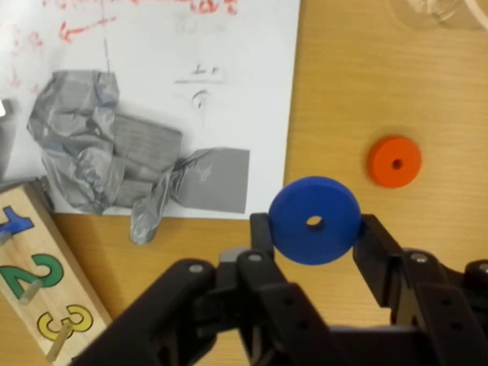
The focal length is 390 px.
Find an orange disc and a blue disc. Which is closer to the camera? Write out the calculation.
Orange disc: pixel (394, 159), depth ~ 27.7 cm
Blue disc: pixel (313, 241), depth ~ 15.8 cm
Comparison: 15.8 < 27.7
Closer: blue disc
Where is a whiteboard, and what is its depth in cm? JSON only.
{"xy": [196, 47], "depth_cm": 25.8}
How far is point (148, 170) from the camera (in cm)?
26.8
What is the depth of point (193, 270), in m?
0.116
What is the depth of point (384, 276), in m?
0.136
